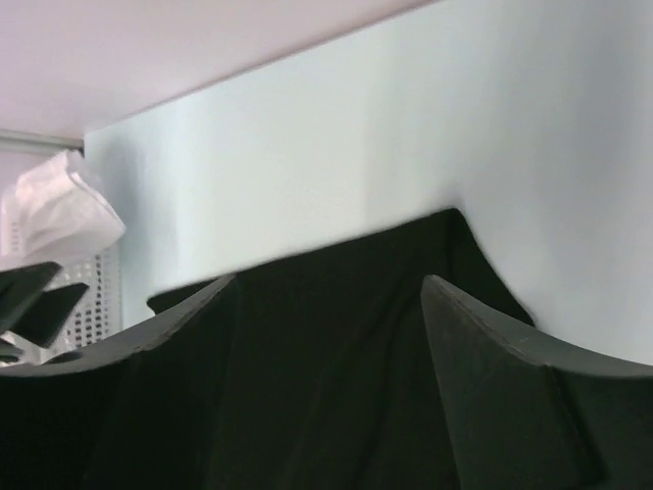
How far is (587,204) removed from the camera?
217 millimetres

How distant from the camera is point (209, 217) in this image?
0.45 metres

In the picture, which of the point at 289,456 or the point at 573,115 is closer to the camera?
the point at 573,115

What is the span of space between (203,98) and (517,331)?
0.47m

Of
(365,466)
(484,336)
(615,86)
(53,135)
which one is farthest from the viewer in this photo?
(53,135)

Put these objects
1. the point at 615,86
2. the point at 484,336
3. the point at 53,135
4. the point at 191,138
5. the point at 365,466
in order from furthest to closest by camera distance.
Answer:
the point at 53,135, the point at 191,138, the point at 365,466, the point at 615,86, the point at 484,336

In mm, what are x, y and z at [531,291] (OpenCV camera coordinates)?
(131, 14, 234)

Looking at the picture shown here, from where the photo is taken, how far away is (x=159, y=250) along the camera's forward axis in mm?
523

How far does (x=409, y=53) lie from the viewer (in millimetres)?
294

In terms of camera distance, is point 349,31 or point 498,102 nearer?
point 498,102

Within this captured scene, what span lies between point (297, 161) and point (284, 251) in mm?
84

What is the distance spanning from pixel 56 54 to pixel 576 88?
43.6 cm

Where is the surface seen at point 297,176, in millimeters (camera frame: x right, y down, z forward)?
(-14, -84, 366)

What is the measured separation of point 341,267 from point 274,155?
0.14 meters

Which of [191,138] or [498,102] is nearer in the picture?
[498,102]

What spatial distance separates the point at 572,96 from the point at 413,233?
0.13m

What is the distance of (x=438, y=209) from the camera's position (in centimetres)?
27.5

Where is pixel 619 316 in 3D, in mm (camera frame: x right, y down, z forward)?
(164, 25, 206)

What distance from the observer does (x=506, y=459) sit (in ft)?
0.27

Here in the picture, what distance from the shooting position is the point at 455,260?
0.26 meters

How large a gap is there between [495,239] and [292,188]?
0.625 feet

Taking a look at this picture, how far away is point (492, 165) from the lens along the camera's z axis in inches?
9.91

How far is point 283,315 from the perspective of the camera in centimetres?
36.7
